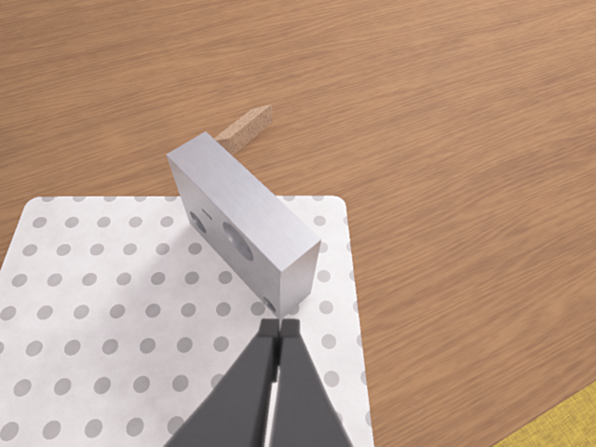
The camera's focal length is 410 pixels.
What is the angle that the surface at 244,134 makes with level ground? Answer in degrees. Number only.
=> 89
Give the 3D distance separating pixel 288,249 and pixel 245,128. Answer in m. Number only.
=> 0.245
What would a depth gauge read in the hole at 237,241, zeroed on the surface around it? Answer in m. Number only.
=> 0.007
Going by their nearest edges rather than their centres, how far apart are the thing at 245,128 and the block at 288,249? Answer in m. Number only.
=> 0.073
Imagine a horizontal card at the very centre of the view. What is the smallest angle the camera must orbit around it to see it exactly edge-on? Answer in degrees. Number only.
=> 58
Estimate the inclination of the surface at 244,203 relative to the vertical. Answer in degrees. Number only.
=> 90
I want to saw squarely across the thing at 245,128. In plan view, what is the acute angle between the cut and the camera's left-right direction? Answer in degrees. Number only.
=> 34
